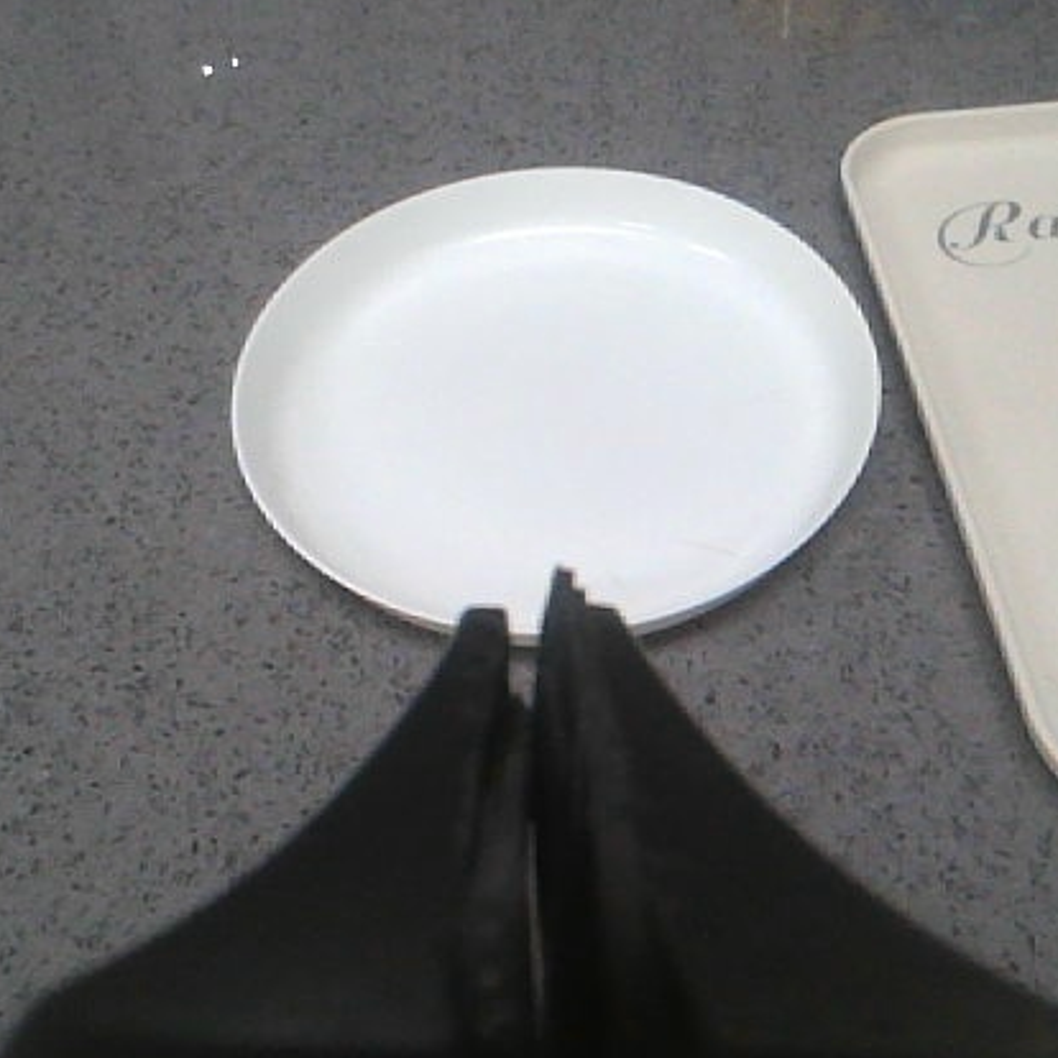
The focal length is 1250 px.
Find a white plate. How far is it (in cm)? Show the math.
Pixel: (604, 376)
Endpoints: (233, 430), (877, 376)
Apparent size = √((877 - 233)² + (430 - 376)²) = 646 px
Physical size ≈ 18.1 cm
Depth = focal length × physical size / apparent size = 1250 × 18.1 / 646 = 35.0 cm
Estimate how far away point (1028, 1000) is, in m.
0.060
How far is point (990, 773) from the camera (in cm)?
28.8
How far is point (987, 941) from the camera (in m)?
0.263
